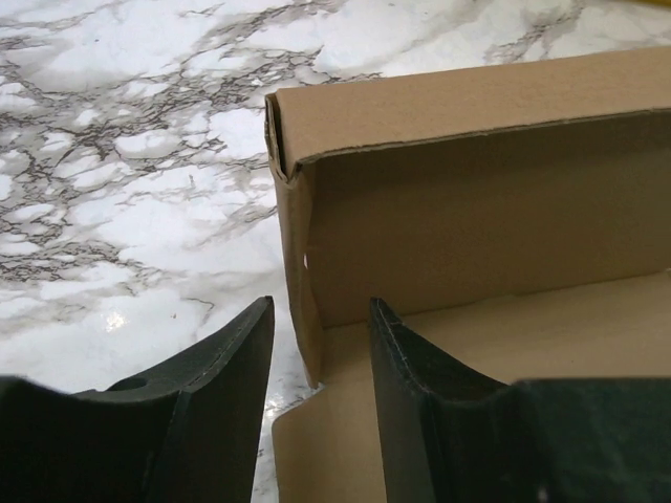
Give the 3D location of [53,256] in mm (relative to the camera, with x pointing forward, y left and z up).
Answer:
(221, 154, 0)

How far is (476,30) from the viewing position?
306 mm

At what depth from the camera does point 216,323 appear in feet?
0.680

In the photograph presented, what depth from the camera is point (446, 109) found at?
0.090 metres

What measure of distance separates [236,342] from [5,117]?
27.1cm

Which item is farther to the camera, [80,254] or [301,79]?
[301,79]

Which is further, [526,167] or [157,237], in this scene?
[157,237]

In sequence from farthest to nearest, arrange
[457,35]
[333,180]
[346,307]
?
[457,35]
[346,307]
[333,180]

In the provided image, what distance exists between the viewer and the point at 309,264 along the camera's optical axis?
147mm

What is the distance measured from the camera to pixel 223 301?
0.212m

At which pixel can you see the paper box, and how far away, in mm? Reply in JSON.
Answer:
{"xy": [472, 220], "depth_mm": 144}

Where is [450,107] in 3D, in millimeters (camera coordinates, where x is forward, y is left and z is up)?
(90, -25, 33)

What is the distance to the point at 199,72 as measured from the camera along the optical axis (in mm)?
281

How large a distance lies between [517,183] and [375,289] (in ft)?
0.234

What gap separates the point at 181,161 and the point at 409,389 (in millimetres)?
222

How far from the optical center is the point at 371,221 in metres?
0.133

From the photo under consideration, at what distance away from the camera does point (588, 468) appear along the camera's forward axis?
0.029 metres
